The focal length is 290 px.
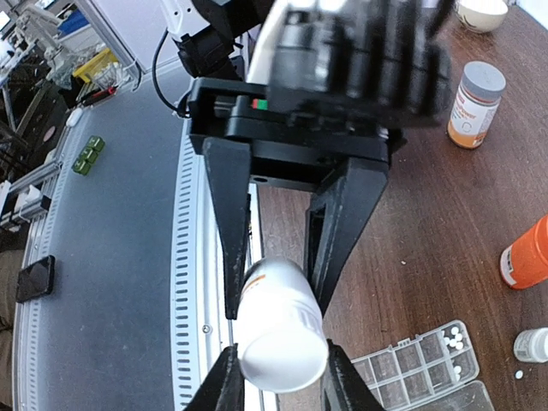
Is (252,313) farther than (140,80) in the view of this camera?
No

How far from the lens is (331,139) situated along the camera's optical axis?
0.383ft

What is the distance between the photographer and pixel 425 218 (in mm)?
304

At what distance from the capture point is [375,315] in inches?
10.78

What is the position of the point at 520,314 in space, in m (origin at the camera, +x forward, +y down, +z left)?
(0.221, 0.120, -0.261)

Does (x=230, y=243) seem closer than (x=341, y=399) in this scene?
No

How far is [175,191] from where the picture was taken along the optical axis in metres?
0.420

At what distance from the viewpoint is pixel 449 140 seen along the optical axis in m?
0.337

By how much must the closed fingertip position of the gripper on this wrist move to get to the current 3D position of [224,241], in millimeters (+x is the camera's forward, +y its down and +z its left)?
(22, -40, 23)

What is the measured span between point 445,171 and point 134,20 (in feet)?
2.227

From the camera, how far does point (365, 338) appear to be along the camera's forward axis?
0.266m

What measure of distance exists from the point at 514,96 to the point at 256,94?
462mm

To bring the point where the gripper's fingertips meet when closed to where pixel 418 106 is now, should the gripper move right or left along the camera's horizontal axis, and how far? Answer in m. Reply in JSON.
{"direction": "right", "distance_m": 0.021}

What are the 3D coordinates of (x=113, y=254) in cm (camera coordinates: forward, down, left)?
(40.1, 8.0, 25.8)

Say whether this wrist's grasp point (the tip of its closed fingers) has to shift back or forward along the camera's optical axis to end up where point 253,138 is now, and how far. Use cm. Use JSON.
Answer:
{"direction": "forward", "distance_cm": 2.0}

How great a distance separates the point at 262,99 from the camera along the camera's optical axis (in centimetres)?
11.8

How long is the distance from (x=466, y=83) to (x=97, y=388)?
619 mm

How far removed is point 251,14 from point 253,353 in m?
0.206

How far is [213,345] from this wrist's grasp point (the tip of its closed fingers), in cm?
24.7

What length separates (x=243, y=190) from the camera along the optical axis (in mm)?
112

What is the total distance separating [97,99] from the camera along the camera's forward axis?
652mm

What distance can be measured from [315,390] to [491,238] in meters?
0.255

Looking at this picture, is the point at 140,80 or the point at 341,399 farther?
the point at 140,80

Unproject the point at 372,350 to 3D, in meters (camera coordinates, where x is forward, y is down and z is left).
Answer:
(0.258, 0.149, -0.096)

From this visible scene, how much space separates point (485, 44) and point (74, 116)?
0.994 meters

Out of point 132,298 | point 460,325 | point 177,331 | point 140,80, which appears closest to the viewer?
point 460,325

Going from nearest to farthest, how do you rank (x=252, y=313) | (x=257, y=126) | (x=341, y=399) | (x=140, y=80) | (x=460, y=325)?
(x=341, y=399)
(x=252, y=313)
(x=257, y=126)
(x=460, y=325)
(x=140, y=80)
